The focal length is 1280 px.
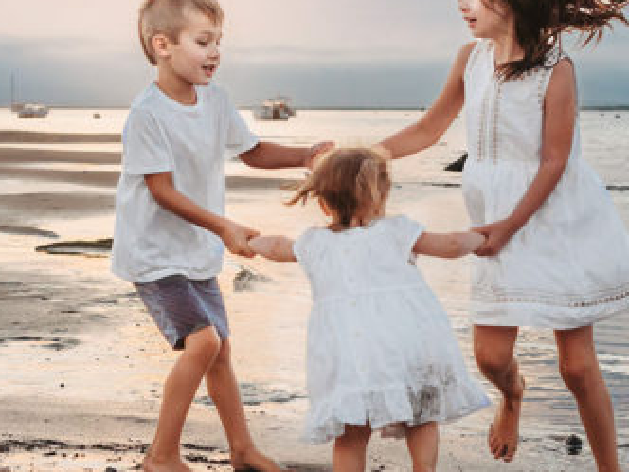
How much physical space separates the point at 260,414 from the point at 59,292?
4.70m

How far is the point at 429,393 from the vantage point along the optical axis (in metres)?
4.70

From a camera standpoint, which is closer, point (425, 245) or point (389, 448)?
point (425, 245)

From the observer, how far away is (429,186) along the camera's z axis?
33.7 metres

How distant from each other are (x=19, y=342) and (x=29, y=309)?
145cm

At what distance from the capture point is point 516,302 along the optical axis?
16.1 ft

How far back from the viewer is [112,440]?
19.6ft

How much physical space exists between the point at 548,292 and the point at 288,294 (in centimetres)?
697

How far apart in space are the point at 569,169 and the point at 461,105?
0.69m

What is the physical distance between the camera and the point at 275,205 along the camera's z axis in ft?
80.2

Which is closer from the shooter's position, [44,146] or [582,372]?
[582,372]

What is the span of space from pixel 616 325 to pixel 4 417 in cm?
636

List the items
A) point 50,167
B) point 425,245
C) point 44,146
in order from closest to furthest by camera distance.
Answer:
1. point 425,245
2. point 50,167
3. point 44,146

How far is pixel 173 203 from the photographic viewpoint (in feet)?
17.0

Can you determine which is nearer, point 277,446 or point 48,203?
point 277,446

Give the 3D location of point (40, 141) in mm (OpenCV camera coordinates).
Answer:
(-13299, -4595, 61721)

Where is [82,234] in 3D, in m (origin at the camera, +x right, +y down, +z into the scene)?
(-3.05, -0.03, 16.80)

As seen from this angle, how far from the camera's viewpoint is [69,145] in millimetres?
57426

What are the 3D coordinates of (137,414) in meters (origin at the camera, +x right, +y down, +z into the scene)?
(-0.92, 0.92, 6.70)

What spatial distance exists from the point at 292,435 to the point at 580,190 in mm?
2159

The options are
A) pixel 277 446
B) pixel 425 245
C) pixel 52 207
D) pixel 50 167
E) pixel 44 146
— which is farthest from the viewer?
pixel 44 146

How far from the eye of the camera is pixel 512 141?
16.4 ft

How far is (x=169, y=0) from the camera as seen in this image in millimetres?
5237
